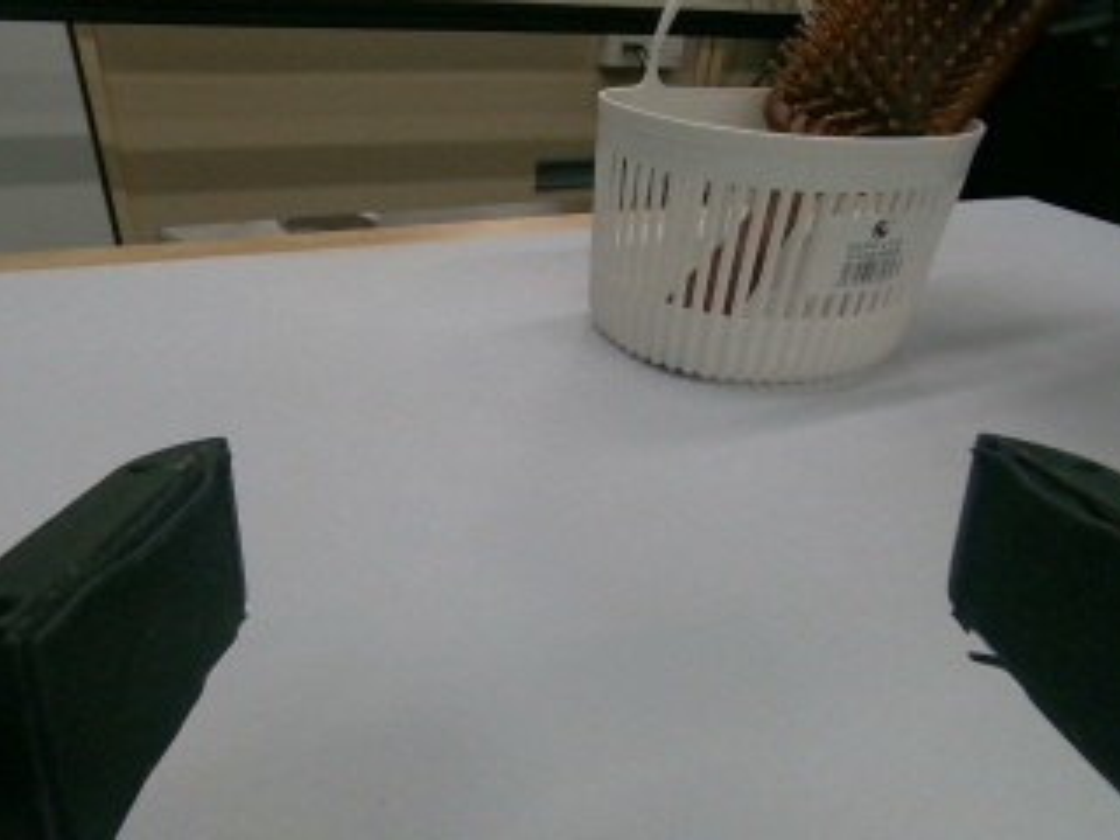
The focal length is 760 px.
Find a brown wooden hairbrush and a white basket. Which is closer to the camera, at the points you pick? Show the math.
Brown wooden hairbrush: pixel (894, 64), depth ≈ 31.0 cm
White basket: pixel (764, 229), depth ≈ 28.0 cm
Depths: 28.0 < 31.0
Closer to the camera: white basket
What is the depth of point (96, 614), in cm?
6.1
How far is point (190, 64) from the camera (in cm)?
123.9
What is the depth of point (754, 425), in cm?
29.3
